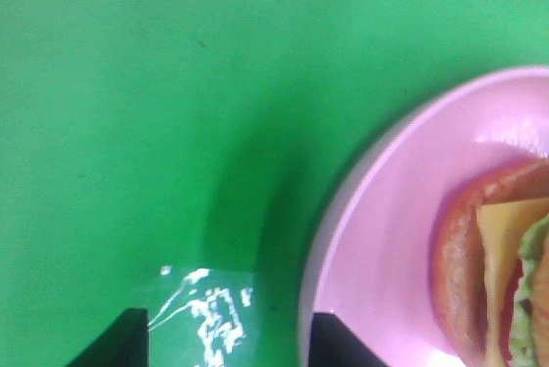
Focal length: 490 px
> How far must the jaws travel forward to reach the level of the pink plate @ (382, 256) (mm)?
75 millimetres.
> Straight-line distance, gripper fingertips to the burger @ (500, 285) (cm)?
10.6 centimetres.
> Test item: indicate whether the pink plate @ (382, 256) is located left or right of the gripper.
Right.
